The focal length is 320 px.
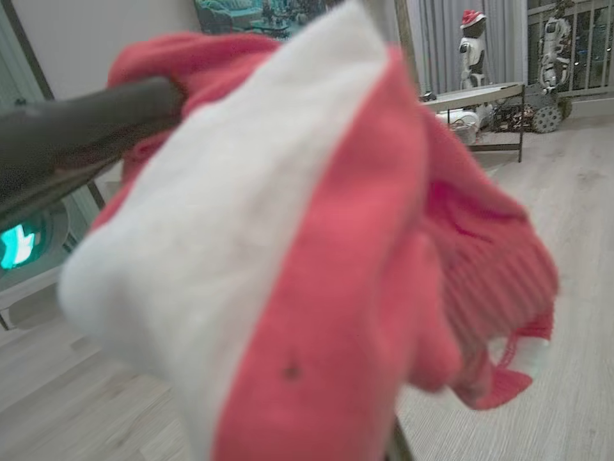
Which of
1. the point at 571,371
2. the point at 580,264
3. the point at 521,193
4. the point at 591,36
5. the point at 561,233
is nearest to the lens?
the point at 571,371

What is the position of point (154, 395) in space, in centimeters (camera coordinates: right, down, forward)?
(-41.6, 45.0, 87.0)

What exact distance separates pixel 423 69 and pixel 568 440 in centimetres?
333.5

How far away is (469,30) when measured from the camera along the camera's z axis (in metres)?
2.810

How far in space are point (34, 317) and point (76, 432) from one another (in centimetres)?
100.1

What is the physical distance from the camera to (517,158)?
2050 millimetres

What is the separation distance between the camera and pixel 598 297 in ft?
2.698

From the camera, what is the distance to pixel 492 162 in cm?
208.0

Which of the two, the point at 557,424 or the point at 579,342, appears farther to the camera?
the point at 579,342

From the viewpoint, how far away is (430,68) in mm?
3170

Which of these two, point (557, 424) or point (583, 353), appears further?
point (583, 353)

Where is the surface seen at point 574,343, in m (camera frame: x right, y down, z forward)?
(0.616, 0.260, 0.715)

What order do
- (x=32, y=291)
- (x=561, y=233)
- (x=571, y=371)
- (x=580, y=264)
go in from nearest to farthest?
(x=571, y=371), (x=580, y=264), (x=561, y=233), (x=32, y=291)

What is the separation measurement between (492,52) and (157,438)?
3.783m

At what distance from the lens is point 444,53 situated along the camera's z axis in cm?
306.6

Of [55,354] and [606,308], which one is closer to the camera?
[606,308]

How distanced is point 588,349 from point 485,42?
323.7 centimetres

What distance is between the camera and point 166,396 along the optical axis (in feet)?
2.803

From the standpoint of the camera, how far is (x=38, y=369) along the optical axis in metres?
1.115

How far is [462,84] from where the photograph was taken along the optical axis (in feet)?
9.765

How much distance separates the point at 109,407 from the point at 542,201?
5.926 ft

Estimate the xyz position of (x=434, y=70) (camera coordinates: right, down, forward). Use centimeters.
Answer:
(127.3, -159.7, 315.5)

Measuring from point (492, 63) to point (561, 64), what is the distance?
690mm
